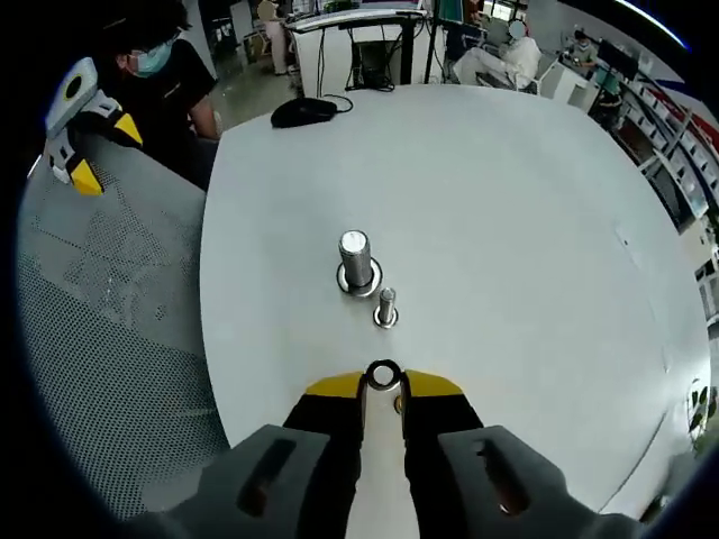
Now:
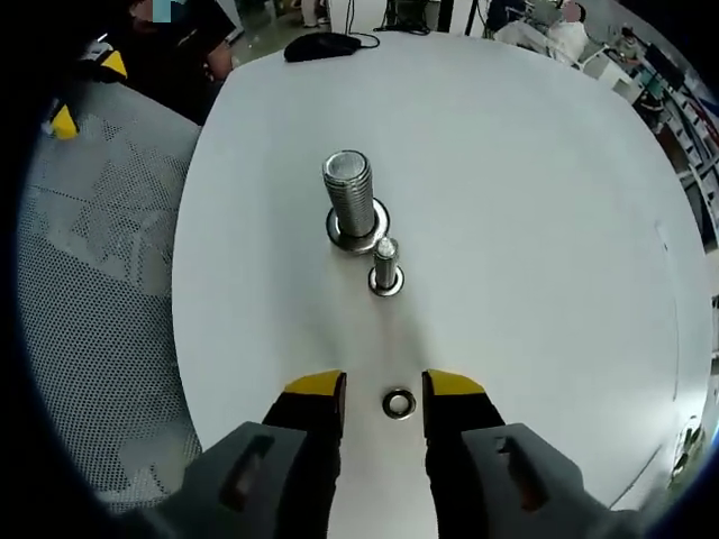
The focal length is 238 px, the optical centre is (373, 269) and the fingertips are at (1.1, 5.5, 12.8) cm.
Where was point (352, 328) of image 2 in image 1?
[364, 353]
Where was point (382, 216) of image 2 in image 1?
[376, 269]
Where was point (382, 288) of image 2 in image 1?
[384, 322]
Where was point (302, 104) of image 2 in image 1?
[296, 172]
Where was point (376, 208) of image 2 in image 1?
[372, 265]
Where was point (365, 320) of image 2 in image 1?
[373, 348]
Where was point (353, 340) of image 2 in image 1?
[366, 363]
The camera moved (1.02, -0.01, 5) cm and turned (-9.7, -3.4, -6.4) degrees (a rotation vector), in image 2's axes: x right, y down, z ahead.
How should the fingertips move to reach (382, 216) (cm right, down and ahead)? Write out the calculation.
Match in image 1: (376, 269)
Lens distortion: too large to triangulate
Depth: about 13.4 cm
Right of the camera = (x - centre x) * depth / focal length = (382 - 373) * 13.4 / 238 = 0.5 cm
Down from the camera = (y - centre y) * depth / focal length = (216 - 269) * 13.4 / 238 = -3.0 cm
From the fingertips = (right, down, depth) - fingertips = (0.5, -3.0, 13.4) - (1.1, 5.5, 12.8) = (-0.6, -8.5, 0.6) cm
Between the fingers? no
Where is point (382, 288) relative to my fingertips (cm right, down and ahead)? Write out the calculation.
Match in image 1: (384, 322)
Lens distortion: too large to triangulate
Depth: about 13.5 cm
Right of the camera = (x - centre x) * depth / focal length = (382 - 373) * 13.5 / 238 = 0.5 cm
Down from the camera = (y - centre y) * depth / focal length = (288 - 269) * 13.5 / 238 = 1.1 cm
From the fingertips = (right, down, depth) - fingertips = (0.5, 1.1, 13.5) - (1.1, 5.5, 12.8) = (-0.6, -4.4, 0.7) cm
Between the fingers? no
